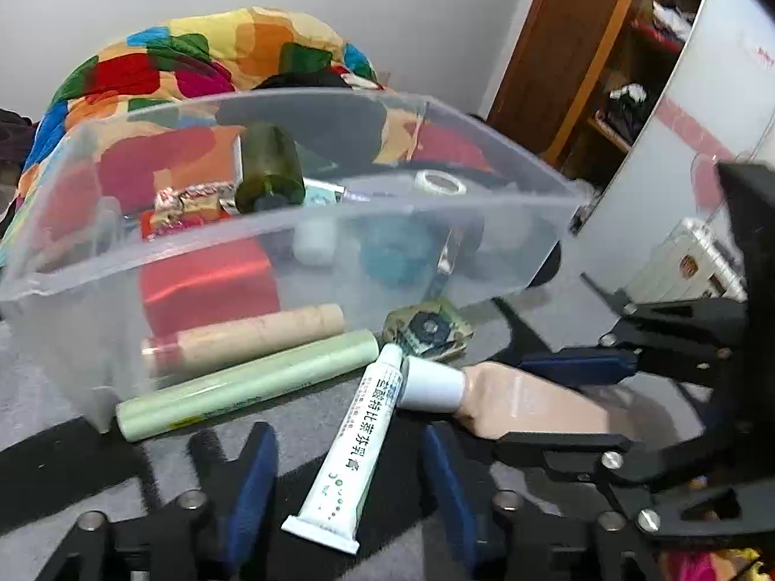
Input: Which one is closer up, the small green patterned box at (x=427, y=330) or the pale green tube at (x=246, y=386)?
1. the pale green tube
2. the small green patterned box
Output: 1
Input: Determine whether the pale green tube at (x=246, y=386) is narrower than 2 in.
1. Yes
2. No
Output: 1
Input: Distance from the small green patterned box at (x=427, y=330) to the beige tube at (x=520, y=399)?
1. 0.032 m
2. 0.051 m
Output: 2
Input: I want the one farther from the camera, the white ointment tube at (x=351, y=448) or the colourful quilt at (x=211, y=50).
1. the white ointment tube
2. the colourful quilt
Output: 2
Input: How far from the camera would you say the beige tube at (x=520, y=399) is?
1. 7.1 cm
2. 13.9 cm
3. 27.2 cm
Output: 2
